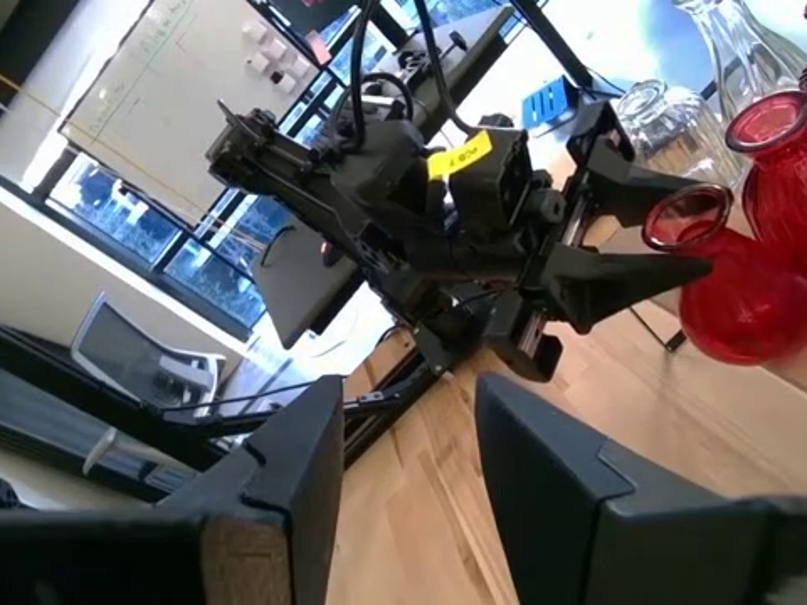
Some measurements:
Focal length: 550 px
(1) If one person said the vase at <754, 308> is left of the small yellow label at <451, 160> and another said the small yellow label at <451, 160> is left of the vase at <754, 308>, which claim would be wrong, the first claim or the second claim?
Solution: the first claim
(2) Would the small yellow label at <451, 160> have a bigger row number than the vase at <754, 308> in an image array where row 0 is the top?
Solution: no
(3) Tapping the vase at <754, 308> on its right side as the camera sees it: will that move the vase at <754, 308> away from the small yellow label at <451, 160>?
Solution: no
